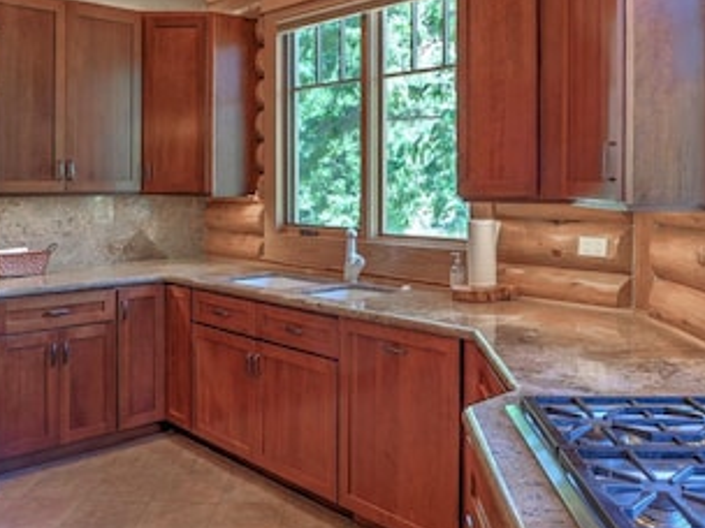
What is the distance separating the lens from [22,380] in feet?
12.7

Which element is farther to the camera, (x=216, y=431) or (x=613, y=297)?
(x=216, y=431)

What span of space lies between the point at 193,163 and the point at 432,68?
158cm

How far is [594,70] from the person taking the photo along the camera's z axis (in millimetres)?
2448

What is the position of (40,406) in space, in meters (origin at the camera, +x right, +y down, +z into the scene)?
(-1.50, 0.69, 3.94)

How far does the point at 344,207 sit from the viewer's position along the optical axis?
4.42 meters

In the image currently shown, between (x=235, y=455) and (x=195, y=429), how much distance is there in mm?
347

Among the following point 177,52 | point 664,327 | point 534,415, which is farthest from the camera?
point 177,52

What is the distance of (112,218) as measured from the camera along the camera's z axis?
4.94 m

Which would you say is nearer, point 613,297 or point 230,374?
point 613,297

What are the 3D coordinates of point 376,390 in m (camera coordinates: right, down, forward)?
(0.09, 0.48, 3.13)

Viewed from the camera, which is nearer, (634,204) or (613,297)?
(634,204)

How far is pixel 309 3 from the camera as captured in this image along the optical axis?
14.7 feet

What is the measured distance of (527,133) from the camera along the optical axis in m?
2.83

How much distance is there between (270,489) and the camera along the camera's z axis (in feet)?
12.3

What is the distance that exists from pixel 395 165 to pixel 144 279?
1.43 meters

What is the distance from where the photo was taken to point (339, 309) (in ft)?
10.7

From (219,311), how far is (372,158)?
3.51ft

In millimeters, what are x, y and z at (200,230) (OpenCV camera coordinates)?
(-986, -213, 5359)

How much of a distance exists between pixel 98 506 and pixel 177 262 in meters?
1.89

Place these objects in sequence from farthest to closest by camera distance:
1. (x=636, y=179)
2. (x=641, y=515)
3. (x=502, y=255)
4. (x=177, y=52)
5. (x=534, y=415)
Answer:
1. (x=177, y=52)
2. (x=502, y=255)
3. (x=636, y=179)
4. (x=534, y=415)
5. (x=641, y=515)

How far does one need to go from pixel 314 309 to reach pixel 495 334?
99cm

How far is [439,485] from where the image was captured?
2876 mm
